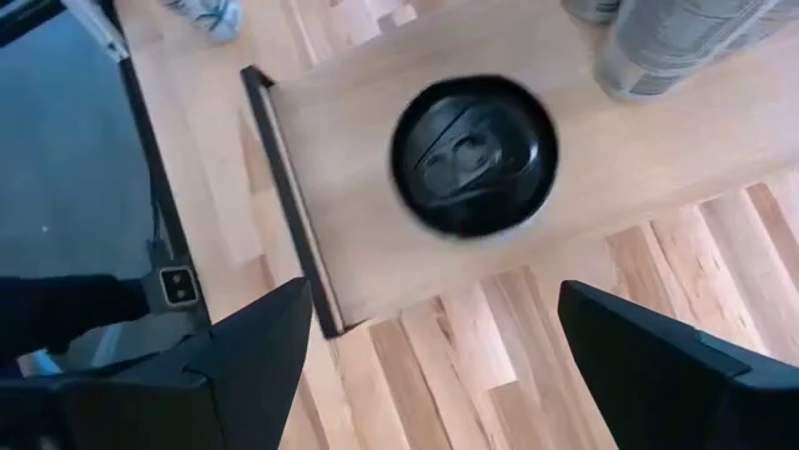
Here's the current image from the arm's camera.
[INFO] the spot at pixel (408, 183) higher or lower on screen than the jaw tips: higher
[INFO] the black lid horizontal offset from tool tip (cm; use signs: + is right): +3
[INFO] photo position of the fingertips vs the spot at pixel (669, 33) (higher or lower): lower
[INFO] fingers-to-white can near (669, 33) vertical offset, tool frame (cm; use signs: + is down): -7
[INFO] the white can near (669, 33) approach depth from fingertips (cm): 11
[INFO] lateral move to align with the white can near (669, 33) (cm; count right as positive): +11
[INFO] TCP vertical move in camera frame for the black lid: up
